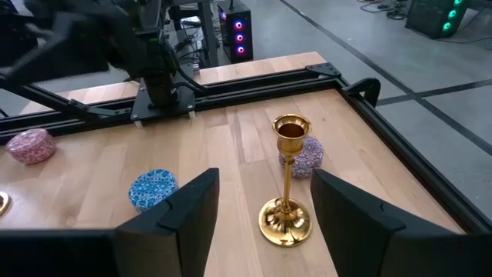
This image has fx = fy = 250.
How far does the arm still need to advance before the fingertips are even with the gold holder at (284, 220)? Roughly is fine. Say it as you would aloud.
Sixteen centimetres.
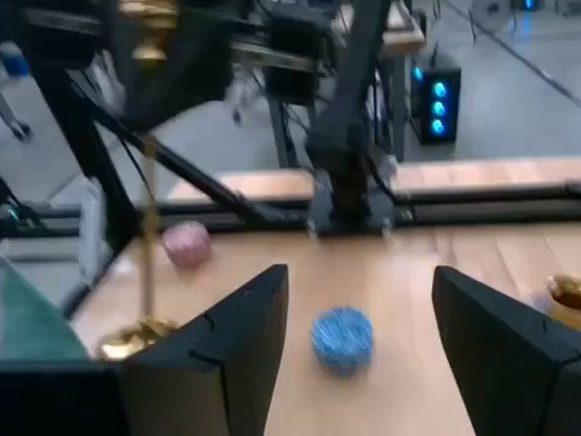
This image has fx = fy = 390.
How far does the arm still need to advance before the fingertips are even with the gold holder at (576, 297)? Roughly is fine. Say it as you would aloud.
Twelve centimetres.
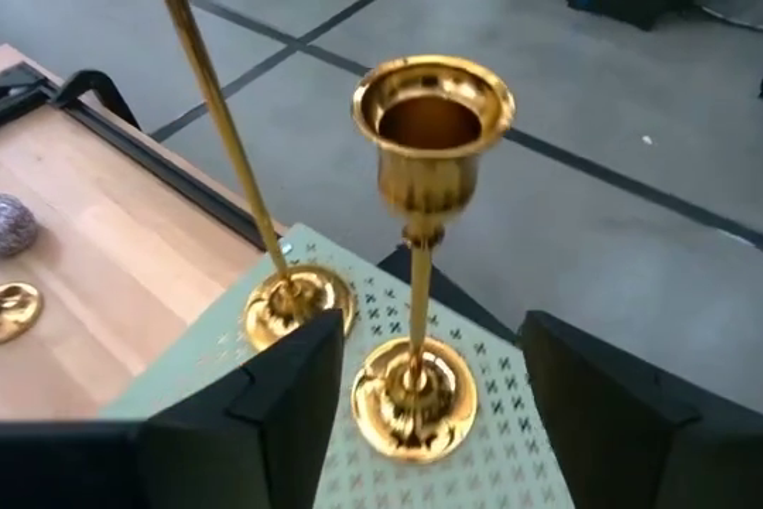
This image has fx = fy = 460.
How far does the arm still need to advance before the fingertips are even with the gold holder at (431, 103)? Roughly is fine. Say it as you would aloud.
Two centimetres.
